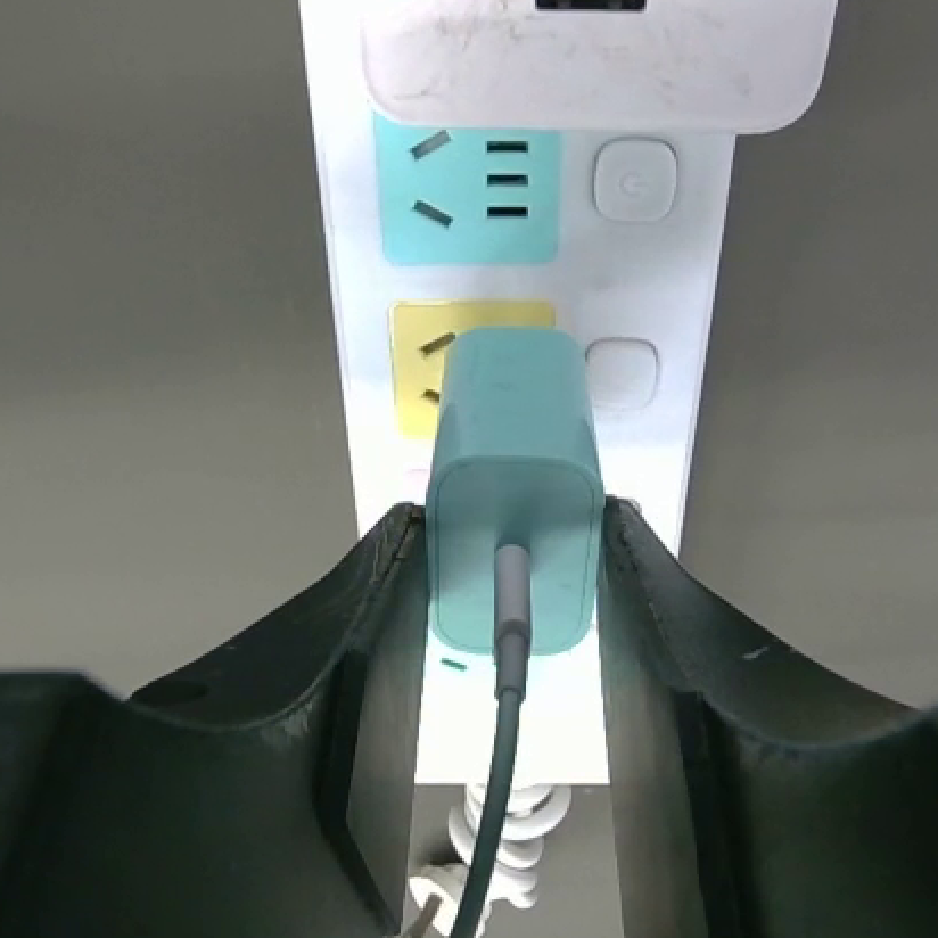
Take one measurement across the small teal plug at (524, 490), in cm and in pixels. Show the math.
Real size ≈ 2.6 cm
Edges: (429, 490), (602, 490)
Size in pixels = 602 - 429 = 173 px
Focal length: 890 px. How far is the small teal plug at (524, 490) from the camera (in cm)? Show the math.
Depth = focal length · real size / size in pixels = 890 · 2.6 / 173 = 13.4 cm
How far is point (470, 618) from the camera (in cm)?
14.5
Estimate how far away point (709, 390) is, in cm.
22.7
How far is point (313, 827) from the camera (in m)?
0.07
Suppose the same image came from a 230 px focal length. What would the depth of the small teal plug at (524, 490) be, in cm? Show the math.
Depth = focal length · real size / size in pixels = 230 · 2.6 / 173 = 3.5 cm
